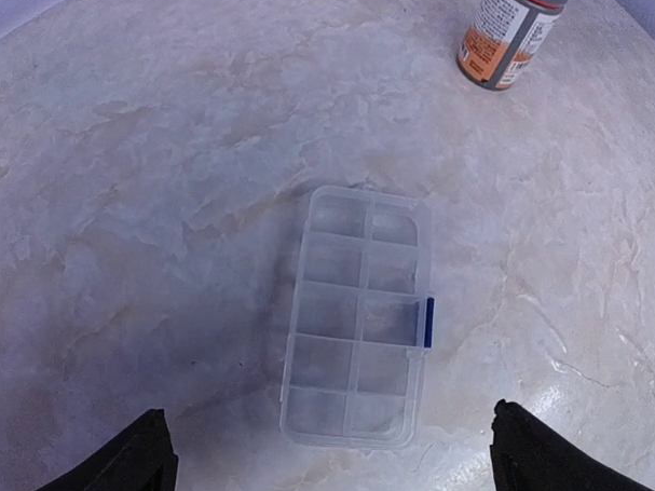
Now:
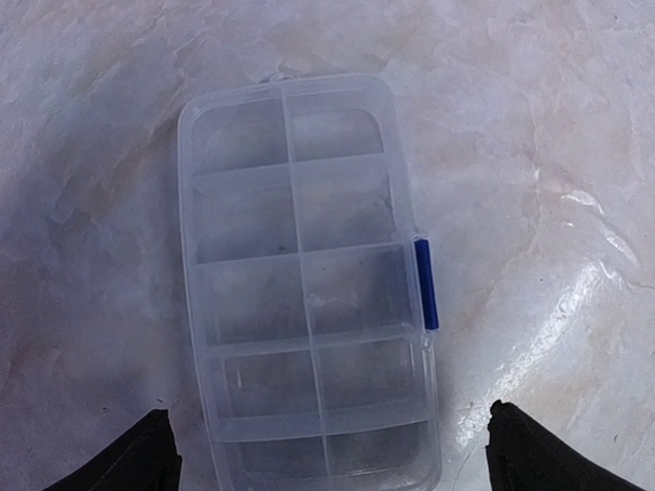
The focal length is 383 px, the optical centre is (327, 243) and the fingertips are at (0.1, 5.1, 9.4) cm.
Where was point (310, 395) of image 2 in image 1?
[345, 374]
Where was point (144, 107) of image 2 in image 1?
[274, 174]
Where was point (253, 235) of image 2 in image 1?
[331, 275]
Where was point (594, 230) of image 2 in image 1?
[535, 320]
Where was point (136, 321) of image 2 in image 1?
[239, 309]
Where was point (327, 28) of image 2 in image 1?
[399, 161]
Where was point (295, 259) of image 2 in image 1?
[357, 292]
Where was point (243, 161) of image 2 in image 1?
[335, 229]
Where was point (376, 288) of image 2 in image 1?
[397, 322]
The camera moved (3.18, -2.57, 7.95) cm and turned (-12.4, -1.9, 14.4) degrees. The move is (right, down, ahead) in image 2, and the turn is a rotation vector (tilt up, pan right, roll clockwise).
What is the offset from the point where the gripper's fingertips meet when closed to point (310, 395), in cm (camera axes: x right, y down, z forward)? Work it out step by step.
Same point in image 1: (345, 374)
Lens distortion: small
Corrected for the turn = (345, 374) rotated by (12.4, 1.9, -14.4) degrees = (377, 278)
Disparity in y = 278 - 395 = -117 px
Pixels from centre = 278 - 243 = 35 px
Depth = (focal length · move down - pixels from centre · move ahead) / disparity = (383 · (-2.57) - 35 · 7.95) / (-117) = (-984.31 - 278.25) / (-117) = -1262.56 / (-117) = 10.8 cm
Right of the camera ≈ -0.5 cm
Down from the camera ≈ 4.5 cm
From the fingertips = (right, down, depth) - fingertips = (-0.5, 4.5, 10.8) - (0.1, 5.1, 9.4) = (-0.6, -0.6, 1.4) cm
Between the fingers? maybe
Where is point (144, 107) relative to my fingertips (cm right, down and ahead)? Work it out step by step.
Same point in image 1: (274, 174)
Lens distortion: too large to triangulate
Depth ≈ 12.9 cm
Right of the camera ≈ -7.0 cm
Down from the camera ≈ -5.2 cm
From the fingertips = (right, down, depth) - fingertips = (-7.0, -5.2, 12.9) - (0.1, 5.1, 9.4) = (-7.1, -10.3, 3.5) cm
Between the fingers? no
